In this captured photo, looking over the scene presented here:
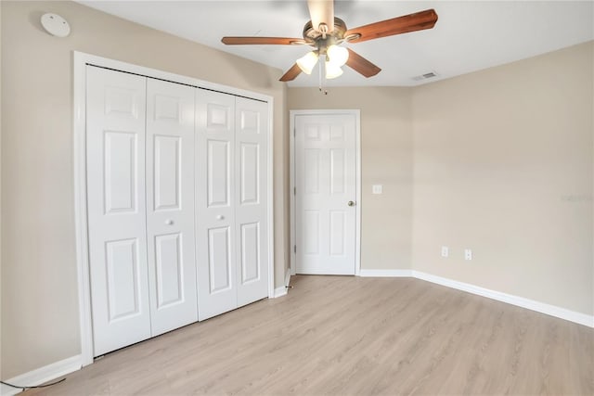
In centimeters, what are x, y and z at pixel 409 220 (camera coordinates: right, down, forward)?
(146, 29, 339)

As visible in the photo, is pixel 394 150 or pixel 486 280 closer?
pixel 486 280

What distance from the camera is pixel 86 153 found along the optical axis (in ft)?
5.78

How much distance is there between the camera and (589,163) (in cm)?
222

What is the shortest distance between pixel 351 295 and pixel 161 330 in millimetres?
1830

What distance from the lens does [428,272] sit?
10.7 ft

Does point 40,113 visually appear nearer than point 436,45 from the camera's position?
Yes

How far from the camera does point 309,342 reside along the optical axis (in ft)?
6.61

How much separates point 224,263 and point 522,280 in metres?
2.92

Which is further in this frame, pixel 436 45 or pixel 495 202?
pixel 495 202

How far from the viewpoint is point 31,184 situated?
1586 mm

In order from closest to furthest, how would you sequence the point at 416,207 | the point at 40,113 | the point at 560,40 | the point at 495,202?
the point at 40,113, the point at 560,40, the point at 495,202, the point at 416,207

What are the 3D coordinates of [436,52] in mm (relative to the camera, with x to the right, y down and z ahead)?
(1284, -1339, 2406)

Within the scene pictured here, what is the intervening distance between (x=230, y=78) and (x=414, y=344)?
2.71m

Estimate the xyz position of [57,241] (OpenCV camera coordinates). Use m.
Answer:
(-1.54, 0.28, 1.68)

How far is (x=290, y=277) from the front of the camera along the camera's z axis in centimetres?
334

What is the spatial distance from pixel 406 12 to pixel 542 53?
1.62m

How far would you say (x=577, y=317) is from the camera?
90.0 inches

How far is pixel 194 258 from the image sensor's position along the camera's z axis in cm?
226

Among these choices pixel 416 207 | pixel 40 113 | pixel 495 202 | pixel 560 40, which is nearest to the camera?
pixel 40 113

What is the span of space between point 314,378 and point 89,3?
2844mm

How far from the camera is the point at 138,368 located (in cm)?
175

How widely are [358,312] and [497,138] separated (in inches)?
89.5
